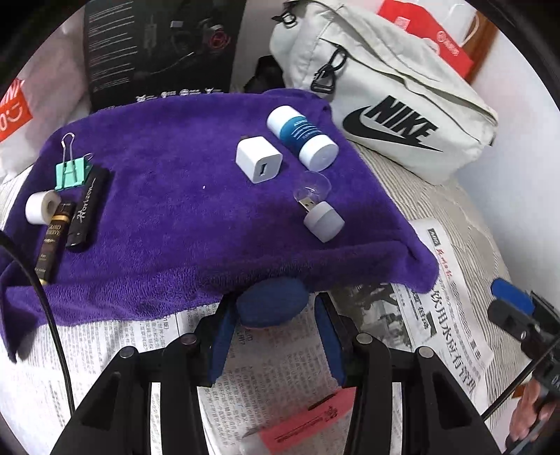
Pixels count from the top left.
Quick one: depth of the spot at (430, 348) (meters)?
The z-distance from the camera to the spot at (430, 348) is 0.063 meters.
How far is the spot at (335, 323) located from the spot at (430, 348) (meters)?
The straight-line distance between the spot at (335, 323) and the spot at (430, 348) is 0.045 meters.
What's the straight distance from the spot at (203, 309) over to the spot at (148, 253) (meters)?
From the spot at (203, 309) to the spot at (148, 253) it is 0.053 meters.
i need the depth for the spot at (335, 323)
In meters, please.
The camera depth at the spot at (335, 323) is 0.089 meters.
The spot at (316, 120) is less than 0.3 meters from camera, true? Write 1 for yes and 0 for no.
1
What's the camera's distance to the spot at (161, 354) (meters)?
Relative to the camera, the spot at (161, 354) sits at a depth of 0.072 meters.
What's the z-distance of the spot at (112, 124) from the camera (meters)?
From where the picture was taken, the spot at (112, 124) is about 0.157 meters away.
how far the spot at (112, 124) from the spot at (316, 120)
In meters, please.
In the real scene, the spot at (112, 124) and the spot at (316, 120) are separated by 0.231 meters, point to point.
